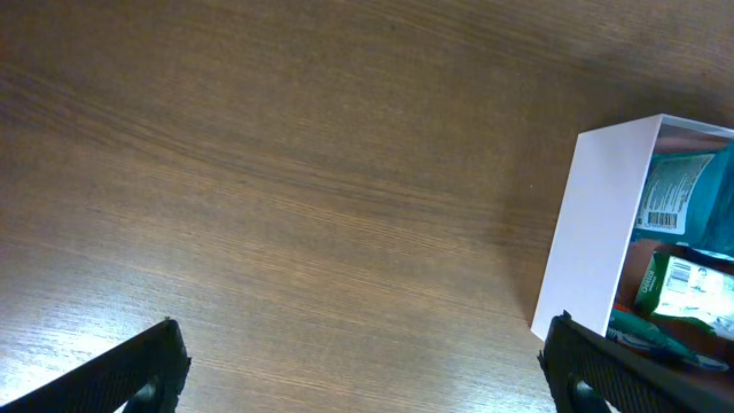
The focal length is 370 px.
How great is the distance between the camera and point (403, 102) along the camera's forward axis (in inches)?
13.30

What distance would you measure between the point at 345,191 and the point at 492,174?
0.136 metres

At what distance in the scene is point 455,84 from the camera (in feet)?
1.112

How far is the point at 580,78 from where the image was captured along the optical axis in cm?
34.3

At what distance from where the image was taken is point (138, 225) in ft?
1.096

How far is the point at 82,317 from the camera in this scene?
337 mm

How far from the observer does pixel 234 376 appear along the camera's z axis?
0.344 meters

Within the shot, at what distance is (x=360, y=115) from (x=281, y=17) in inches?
4.39

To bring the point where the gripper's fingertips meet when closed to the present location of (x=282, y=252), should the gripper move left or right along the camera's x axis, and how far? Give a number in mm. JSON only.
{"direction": "left", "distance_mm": 77}

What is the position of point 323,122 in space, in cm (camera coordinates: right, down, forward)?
(-4.0, -7.7, 33.6)

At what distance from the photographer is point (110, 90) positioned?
328mm

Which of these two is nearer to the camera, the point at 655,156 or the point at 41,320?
the point at 655,156

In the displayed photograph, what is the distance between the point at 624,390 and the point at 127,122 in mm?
386

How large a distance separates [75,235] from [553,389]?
393 millimetres

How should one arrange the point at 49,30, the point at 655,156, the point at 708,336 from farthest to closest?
the point at 708,336
the point at 49,30
the point at 655,156

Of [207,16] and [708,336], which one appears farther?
[708,336]

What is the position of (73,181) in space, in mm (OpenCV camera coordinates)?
(-264, -23, 330)

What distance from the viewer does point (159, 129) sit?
0.331 meters

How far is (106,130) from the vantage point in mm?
329

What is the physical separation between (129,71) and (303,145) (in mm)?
167

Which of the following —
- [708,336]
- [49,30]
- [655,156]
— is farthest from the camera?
[708,336]

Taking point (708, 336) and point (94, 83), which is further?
point (708, 336)

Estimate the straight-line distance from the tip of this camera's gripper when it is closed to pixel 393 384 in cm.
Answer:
28.9

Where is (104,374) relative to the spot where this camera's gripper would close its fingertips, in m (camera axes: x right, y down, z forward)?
(-0.047, -0.003, -0.028)

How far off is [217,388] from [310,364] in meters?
0.089

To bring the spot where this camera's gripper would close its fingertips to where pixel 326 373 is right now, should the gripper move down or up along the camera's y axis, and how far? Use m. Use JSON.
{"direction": "down", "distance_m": 0.121}

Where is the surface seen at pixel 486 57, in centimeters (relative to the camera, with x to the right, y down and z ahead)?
(10.9, -13.7, 33.9)
